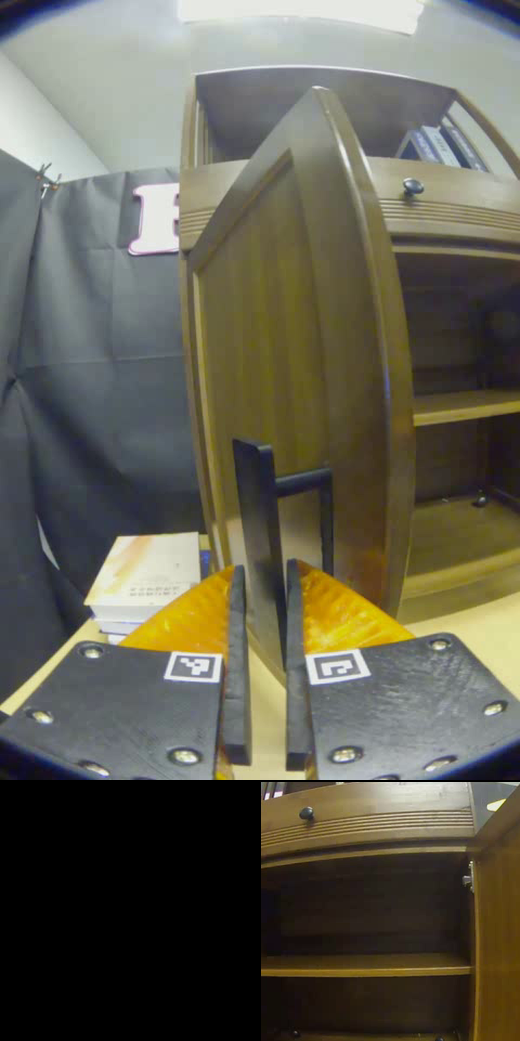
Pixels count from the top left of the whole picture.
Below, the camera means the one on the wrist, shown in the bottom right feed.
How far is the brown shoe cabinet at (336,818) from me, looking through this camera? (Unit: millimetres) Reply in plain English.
Looks like 471 mm.
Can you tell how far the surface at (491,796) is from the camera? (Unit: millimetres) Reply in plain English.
The surface at (491,796) sits about 1410 mm away.
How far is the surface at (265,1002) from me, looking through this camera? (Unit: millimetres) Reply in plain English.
701 mm or so.
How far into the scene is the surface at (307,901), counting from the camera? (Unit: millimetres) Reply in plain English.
It's roughly 804 mm from the lens.
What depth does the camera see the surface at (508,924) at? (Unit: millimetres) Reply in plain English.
That's 293 mm.
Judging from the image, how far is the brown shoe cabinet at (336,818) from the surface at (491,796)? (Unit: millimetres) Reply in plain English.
Looks like 1287 mm.
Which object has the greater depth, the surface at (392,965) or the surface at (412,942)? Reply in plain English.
The surface at (412,942), I'd say.
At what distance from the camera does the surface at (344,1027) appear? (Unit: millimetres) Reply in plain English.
Roughly 800 mm.
